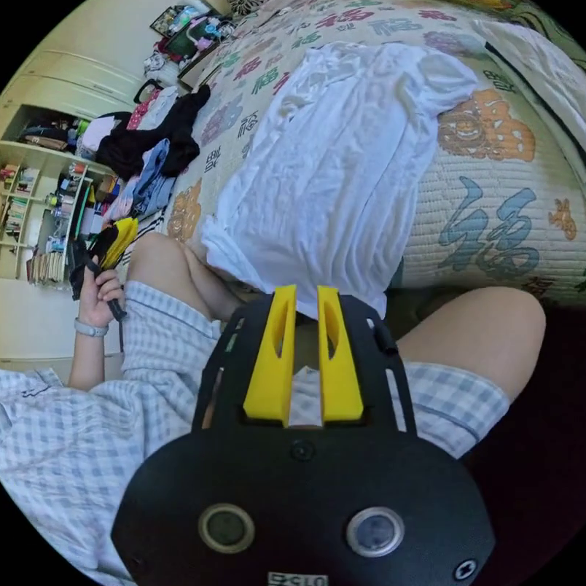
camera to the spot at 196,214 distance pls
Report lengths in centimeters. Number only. 50.5
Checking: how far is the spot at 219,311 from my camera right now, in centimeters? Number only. 55.8
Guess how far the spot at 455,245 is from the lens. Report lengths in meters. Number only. 0.216
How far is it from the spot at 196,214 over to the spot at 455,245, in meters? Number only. 0.579
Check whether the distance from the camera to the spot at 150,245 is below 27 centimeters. no
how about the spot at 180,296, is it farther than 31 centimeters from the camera yes
